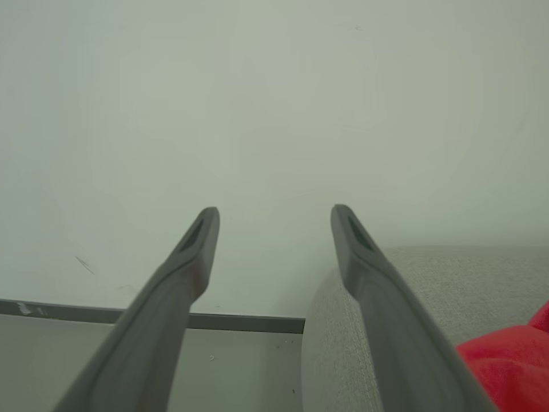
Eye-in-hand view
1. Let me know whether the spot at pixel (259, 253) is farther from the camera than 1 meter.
no
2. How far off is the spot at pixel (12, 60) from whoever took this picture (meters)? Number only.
0.376
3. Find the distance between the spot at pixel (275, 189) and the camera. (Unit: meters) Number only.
0.463
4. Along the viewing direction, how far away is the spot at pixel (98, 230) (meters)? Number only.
0.517
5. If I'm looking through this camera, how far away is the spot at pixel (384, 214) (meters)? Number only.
0.476
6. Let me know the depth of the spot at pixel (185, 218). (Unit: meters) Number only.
0.495
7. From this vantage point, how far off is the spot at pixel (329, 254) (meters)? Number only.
0.520
